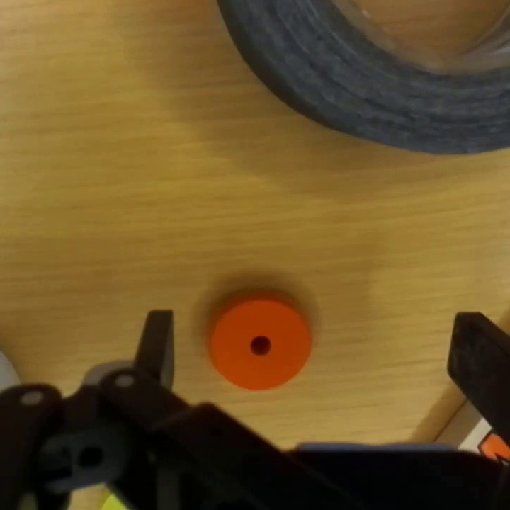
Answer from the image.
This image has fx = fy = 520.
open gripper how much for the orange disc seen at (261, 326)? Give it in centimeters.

Maybe 3.8 centimeters.

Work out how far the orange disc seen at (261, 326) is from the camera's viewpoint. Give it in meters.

I'd estimate 0.184 meters.

